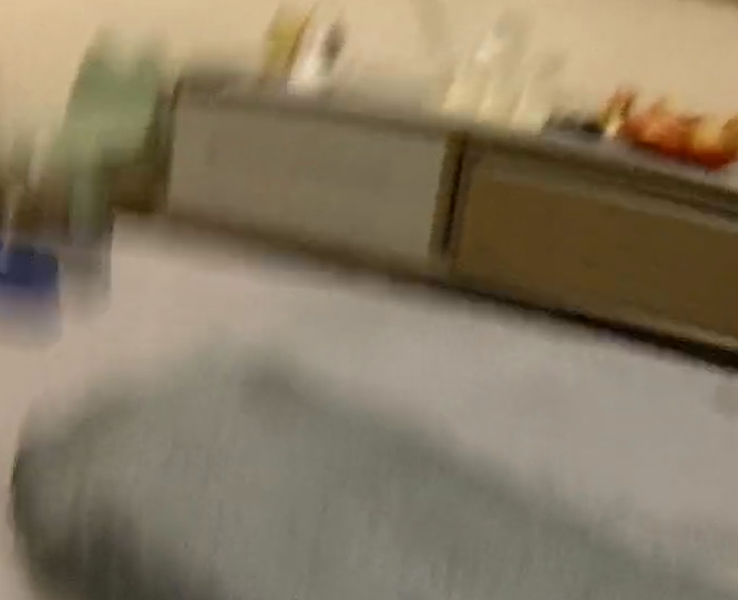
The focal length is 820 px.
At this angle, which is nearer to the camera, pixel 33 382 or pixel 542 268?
pixel 33 382

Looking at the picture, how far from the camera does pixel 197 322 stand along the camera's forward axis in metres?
0.552

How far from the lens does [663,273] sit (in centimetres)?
137.1

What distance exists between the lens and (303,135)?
61.46 inches

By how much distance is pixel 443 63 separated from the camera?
5.773 feet

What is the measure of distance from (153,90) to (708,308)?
135.7 centimetres

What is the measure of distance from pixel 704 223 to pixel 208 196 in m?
0.953

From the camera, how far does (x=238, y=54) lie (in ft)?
6.280

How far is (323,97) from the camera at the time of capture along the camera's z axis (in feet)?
5.209

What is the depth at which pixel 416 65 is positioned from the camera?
1784 mm

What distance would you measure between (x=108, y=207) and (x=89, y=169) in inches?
5.24

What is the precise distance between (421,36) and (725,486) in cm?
150.9

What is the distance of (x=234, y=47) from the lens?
1913 millimetres

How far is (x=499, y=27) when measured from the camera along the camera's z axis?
150.8 centimetres

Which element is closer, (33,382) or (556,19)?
(33,382)

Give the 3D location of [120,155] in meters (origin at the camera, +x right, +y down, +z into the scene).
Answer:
(-0.595, -0.352, 1.898)

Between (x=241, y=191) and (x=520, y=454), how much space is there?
1293 mm

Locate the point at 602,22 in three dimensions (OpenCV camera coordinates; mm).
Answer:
(451, -590, 1620)

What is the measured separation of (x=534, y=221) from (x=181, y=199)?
2.403 ft

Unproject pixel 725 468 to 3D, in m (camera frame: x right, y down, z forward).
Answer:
(0.200, 0.092, 0.431)
